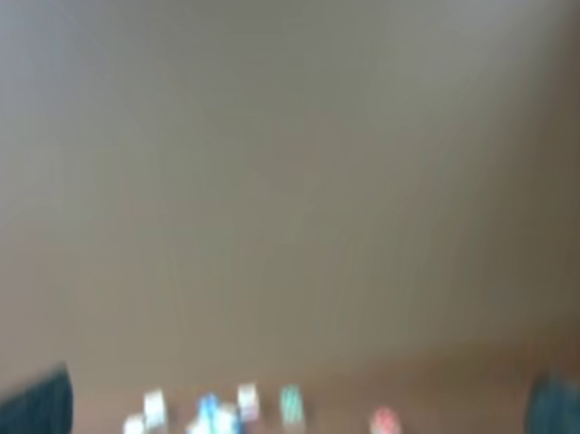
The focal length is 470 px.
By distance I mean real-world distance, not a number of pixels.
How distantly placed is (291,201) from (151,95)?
0.269 metres

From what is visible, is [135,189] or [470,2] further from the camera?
[135,189]

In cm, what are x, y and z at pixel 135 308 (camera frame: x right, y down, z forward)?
(-27.2, 16.3, 83.8)

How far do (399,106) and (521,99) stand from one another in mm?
182

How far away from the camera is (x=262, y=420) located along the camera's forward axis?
73.0 cm

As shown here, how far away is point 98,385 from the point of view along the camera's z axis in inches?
35.08

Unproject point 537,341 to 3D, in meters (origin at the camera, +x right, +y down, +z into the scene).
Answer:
(0.411, 0.208, 0.768)

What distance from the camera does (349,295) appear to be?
0.808 metres

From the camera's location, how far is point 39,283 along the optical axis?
2.734 feet

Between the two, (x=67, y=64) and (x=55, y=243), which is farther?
(x=55, y=243)

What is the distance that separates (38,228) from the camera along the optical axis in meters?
0.801

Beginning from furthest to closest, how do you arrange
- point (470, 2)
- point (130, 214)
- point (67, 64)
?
point (130, 214) → point (67, 64) → point (470, 2)

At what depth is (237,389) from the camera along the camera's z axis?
82.0cm

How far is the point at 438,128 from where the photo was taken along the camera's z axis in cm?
71.7

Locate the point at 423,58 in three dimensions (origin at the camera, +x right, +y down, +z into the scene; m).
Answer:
(0.196, -0.232, 0.689)

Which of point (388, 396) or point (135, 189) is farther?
point (135, 189)

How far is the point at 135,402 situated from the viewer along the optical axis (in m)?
0.849

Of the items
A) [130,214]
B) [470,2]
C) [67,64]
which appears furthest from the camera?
[130,214]

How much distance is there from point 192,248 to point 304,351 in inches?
10.73

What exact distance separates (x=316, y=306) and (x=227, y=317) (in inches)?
6.21

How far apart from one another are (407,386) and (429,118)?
41.8 cm

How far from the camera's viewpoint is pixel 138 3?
682 mm

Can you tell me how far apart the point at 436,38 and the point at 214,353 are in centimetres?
64.1
